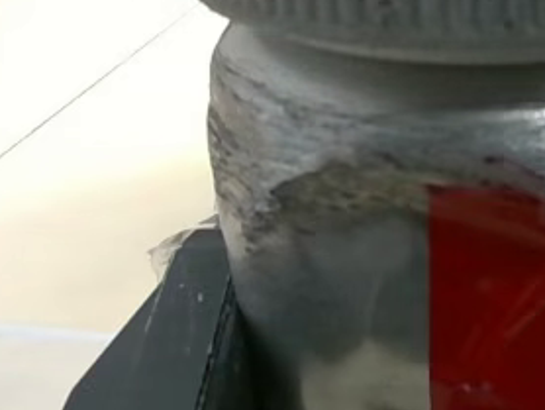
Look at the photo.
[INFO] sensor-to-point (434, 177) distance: 5 cm
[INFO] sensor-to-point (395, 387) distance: 6 cm
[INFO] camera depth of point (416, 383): 6 cm
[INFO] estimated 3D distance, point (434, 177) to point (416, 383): 2 cm
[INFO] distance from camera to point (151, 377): 7 cm
